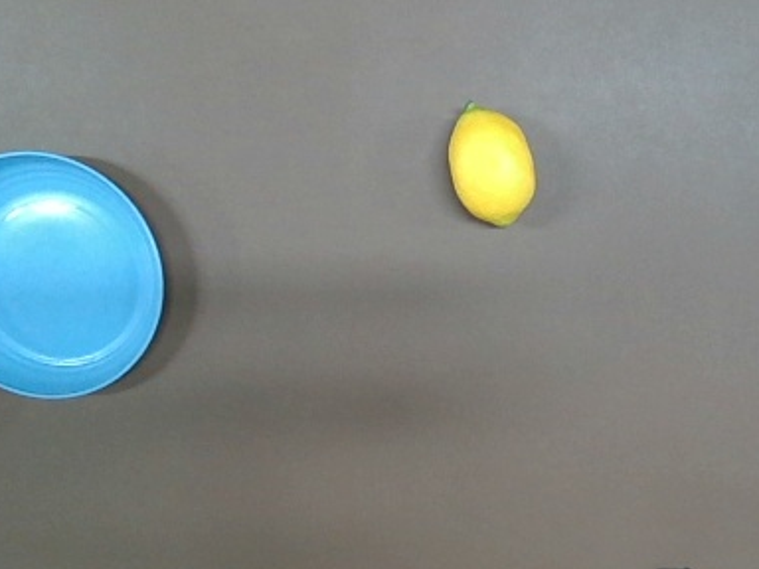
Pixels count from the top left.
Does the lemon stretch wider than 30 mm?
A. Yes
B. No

A.

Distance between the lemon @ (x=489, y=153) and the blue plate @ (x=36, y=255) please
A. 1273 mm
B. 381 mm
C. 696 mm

B.

